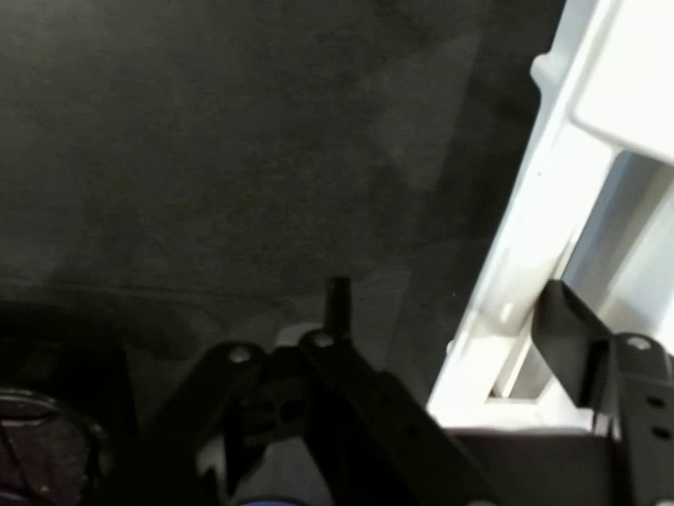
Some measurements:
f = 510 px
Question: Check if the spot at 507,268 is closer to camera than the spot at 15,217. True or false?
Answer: True.

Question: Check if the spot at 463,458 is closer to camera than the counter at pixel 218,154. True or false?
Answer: True.

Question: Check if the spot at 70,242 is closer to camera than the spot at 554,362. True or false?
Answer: False.

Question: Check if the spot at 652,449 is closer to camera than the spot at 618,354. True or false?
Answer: True.

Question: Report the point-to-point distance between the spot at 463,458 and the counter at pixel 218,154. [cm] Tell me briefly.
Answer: roughly 13.7 centimetres

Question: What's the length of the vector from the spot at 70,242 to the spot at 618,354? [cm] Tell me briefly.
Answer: 19.0 centimetres

